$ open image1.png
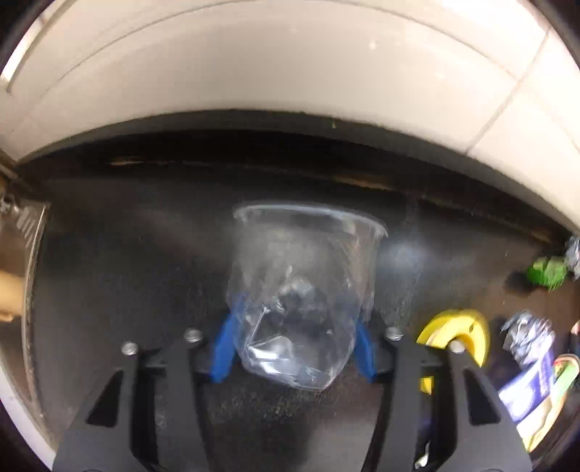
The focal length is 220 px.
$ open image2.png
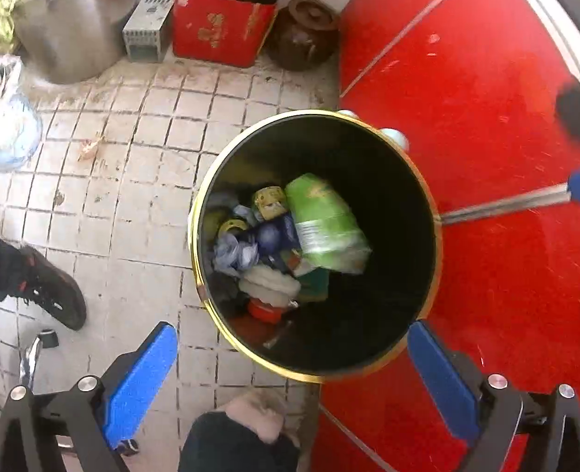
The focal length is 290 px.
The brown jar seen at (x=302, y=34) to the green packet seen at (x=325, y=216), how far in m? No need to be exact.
roughly 0.62 m

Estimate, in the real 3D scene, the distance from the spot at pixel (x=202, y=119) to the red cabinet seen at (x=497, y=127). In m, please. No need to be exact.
roughly 0.69 m

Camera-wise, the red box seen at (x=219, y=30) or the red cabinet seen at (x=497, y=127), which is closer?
the red cabinet

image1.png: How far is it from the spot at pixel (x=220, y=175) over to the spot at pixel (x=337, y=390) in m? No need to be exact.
roughly 0.17 m

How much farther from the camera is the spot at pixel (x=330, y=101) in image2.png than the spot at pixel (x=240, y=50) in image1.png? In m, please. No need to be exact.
0.75 m

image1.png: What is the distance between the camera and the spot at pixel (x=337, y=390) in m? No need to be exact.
roughly 0.11 m

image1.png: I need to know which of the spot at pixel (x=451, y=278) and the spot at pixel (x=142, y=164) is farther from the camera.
the spot at pixel (x=142, y=164)

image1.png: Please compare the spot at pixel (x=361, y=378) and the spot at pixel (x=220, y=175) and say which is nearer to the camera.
the spot at pixel (x=361, y=378)

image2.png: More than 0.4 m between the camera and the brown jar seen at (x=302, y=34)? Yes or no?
yes

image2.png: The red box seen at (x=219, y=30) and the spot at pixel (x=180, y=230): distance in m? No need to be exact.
roughly 0.54 m

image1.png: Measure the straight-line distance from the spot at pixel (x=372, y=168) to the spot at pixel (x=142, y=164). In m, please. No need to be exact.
roughly 0.20 m

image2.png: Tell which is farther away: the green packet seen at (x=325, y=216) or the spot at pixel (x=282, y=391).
the spot at pixel (x=282, y=391)

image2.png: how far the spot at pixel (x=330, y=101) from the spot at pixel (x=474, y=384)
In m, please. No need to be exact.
roughly 0.92 m

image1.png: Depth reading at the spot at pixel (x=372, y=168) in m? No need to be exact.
roughly 0.15 m

